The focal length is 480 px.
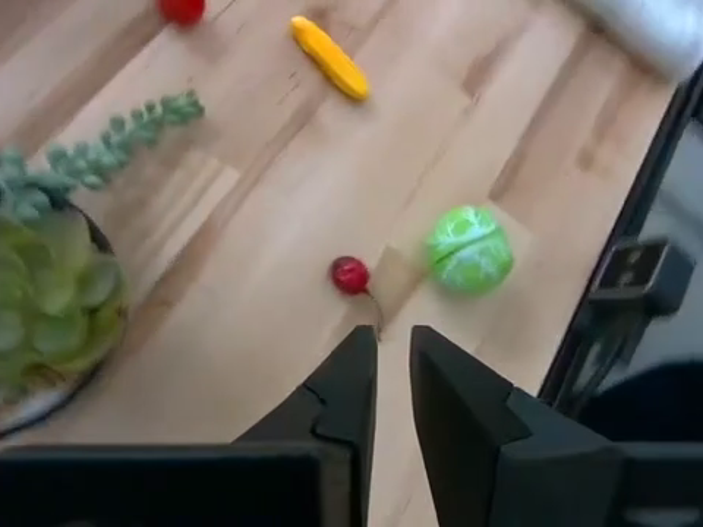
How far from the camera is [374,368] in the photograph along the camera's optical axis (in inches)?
3.36

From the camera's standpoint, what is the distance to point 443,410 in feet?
0.256

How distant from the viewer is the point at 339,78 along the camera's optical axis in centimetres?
29.3

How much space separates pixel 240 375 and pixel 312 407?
203 mm

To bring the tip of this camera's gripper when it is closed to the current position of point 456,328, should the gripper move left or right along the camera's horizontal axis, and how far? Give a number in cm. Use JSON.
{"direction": "right", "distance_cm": 5.4}

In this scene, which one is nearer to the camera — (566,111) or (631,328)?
(631,328)

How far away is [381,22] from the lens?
32.1 centimetres

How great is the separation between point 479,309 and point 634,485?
0.274 m

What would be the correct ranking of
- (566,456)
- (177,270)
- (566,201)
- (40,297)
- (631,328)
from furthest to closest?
1. (566,201)
2. (631,328)
3. (177,270)
4. (40,297)
5. (566,456)

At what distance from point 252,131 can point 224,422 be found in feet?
0.545

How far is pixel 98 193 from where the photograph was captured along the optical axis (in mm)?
254

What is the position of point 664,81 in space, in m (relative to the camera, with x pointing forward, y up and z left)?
(0.383, 0.150, -0.257)

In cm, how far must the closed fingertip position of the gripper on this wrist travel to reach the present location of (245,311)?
17.0

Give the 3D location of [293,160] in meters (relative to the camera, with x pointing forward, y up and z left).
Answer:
(0.287, 0.062, 0.035)

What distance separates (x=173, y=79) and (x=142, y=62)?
0.75 inches

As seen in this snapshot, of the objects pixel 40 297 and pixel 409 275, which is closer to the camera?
pixel 40 297

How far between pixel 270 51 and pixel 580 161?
23.0 centimetres

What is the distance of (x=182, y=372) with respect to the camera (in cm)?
24.9

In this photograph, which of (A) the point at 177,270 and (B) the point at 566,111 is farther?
(B) the point at 566,111

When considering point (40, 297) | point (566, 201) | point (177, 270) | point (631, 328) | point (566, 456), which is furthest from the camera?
point (566, 201)

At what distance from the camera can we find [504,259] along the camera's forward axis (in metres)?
0.261

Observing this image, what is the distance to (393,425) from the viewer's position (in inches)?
10.84

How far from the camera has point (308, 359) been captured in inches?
10.59

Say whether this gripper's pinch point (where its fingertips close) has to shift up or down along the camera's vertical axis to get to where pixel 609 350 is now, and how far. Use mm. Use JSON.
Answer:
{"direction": "down", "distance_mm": 34}

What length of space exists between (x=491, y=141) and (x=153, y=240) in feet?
0.743

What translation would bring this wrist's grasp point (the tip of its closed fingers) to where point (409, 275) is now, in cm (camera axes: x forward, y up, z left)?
(18.5, 1.2, -2.4)

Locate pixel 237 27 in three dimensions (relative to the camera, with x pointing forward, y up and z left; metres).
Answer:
(0.293, 0.146, 0.070)
